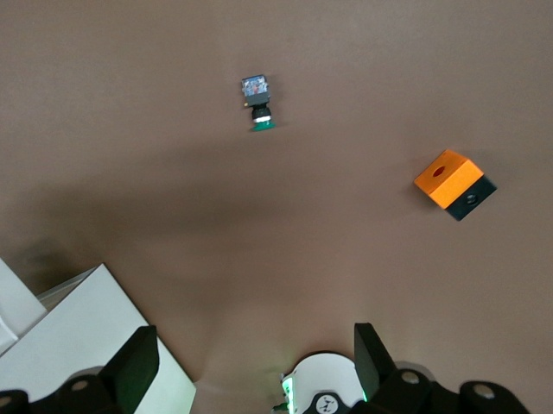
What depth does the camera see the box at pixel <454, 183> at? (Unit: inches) Around 18.6 in.
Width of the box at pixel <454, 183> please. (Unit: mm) I'd put it at 91 mm.
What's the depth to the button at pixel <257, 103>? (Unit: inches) Approximately 19.5 in.
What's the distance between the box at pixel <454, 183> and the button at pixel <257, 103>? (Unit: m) Close to 0.305 m.
